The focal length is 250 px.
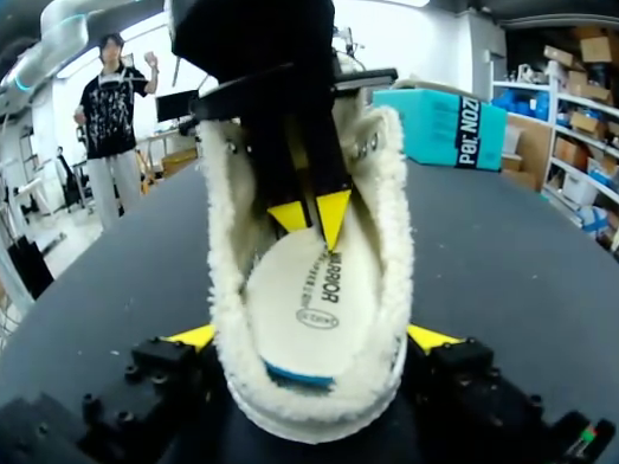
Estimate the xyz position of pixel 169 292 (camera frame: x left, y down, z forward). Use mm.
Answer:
(98, 43, 152)

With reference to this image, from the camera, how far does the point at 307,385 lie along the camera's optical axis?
7.0 centimetres

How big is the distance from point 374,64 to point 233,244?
3.875 m

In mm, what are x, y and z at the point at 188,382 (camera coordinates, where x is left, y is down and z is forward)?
(38, 48, 61)

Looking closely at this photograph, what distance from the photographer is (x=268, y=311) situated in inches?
3.77

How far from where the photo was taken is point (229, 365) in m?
0.067

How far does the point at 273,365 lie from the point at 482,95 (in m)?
4.836

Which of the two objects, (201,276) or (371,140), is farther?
(201,276)

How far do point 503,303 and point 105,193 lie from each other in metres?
1.926

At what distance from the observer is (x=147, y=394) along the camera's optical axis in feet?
0.151

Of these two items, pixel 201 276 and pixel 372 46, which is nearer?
pixel 201 276

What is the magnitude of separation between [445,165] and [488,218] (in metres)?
0.231

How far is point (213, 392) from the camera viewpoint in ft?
0.265

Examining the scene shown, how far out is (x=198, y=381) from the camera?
0.219ft

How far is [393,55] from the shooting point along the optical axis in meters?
2.885

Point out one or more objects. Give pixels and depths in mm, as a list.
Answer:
- teal box (449,124): 382 mm

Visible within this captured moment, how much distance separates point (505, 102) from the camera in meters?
2.173

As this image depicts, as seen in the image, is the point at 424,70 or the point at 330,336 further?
the point at 424,70
